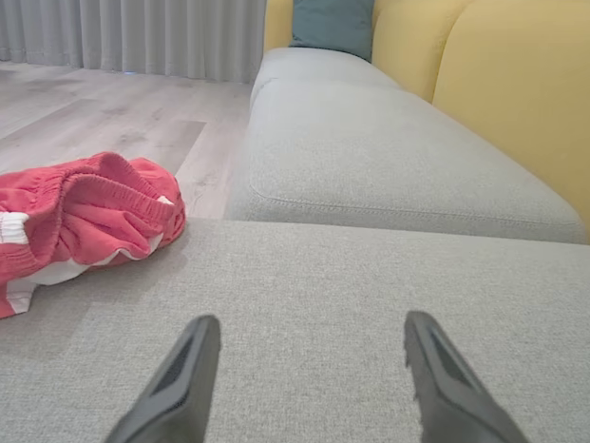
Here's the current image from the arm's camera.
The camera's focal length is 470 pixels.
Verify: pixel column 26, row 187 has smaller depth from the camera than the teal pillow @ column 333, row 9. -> Yes.
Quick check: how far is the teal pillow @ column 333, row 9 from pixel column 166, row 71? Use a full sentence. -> The distance of the teal pillow @ column 333, row 9 from pixel column 166, row 71 is about 5.1 ft.
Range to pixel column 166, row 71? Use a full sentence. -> The camera's distance to pixel column 166, row 71 comes out to 12.2 ft.
